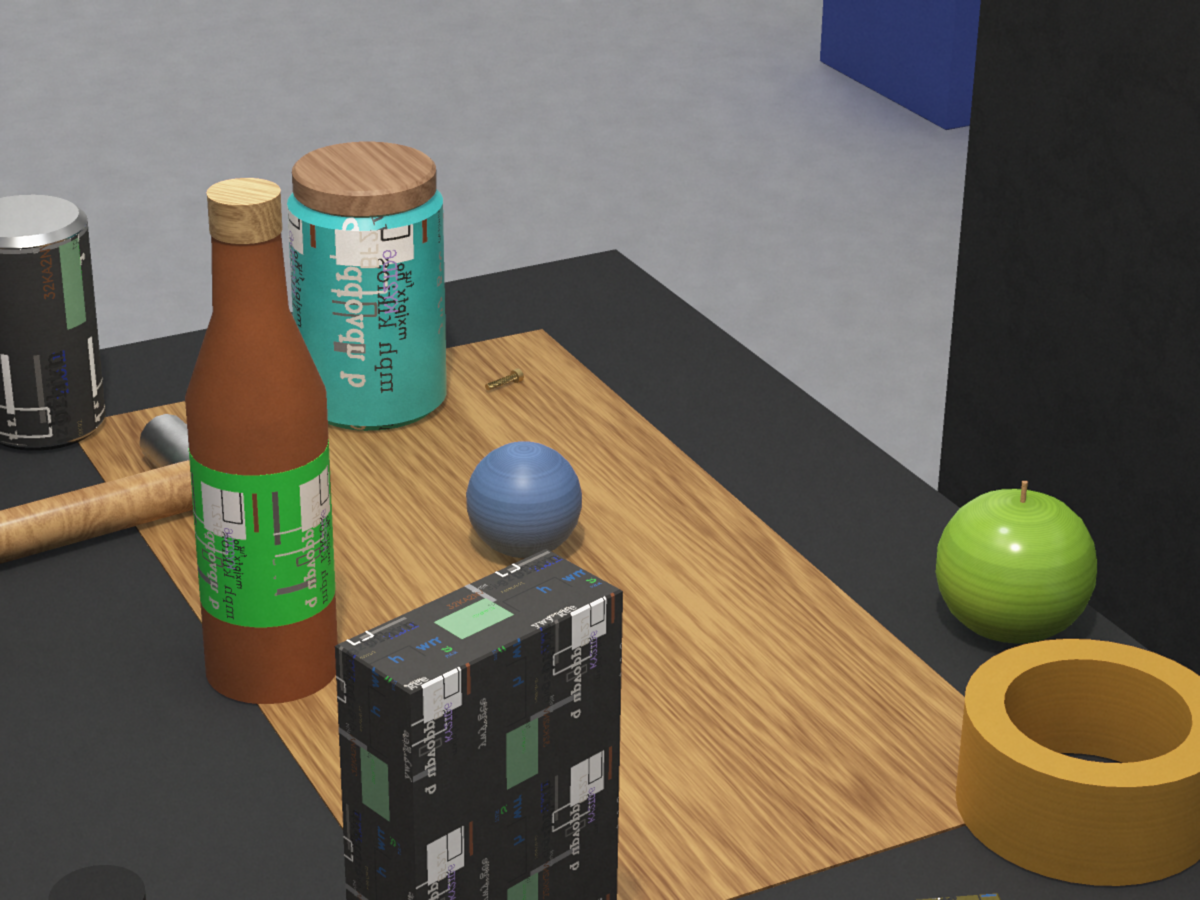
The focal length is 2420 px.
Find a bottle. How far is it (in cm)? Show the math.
Pixel: (259, 467)
Edges: (245, 178), (270, 703)
Apparent size = √((270 − 245)² + (703 − 178)²) = 526 px
Actual size ≈ 23.6 cm
Distance = focal length × actual size / apparent size = 2420 × 23.6 / 526 = 108.6 cm
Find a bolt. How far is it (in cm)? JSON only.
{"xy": [513, 377], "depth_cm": 135.6}
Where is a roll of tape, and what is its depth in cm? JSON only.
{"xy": [1075, 797], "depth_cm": 94.8}
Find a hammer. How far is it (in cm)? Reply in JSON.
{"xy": [107, 499], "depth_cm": 118.8}
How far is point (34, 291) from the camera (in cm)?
123.5
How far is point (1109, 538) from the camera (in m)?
1.599
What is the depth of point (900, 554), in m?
1.198
